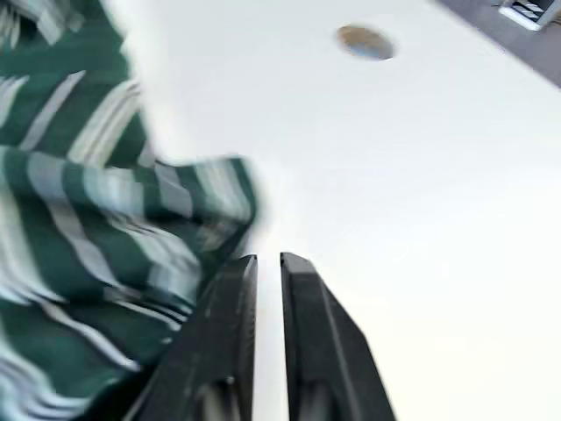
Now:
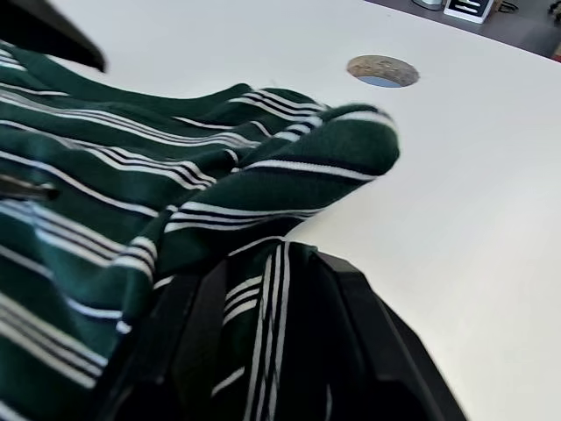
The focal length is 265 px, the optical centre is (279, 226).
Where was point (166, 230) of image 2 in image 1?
moved
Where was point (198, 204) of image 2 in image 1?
moved
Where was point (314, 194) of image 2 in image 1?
moved
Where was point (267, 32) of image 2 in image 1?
out of view
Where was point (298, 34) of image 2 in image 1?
out of view
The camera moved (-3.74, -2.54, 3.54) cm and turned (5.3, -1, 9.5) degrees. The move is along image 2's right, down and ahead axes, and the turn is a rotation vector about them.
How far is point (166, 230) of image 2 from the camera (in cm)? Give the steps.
Match in image 1: it moved, so can't triangulate
Estimated depth ≈ 9.6 cm
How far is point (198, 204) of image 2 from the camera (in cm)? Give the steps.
Match in image 1: it moved, so can't triangulate
Estimated depth ≈ 9.3 cm
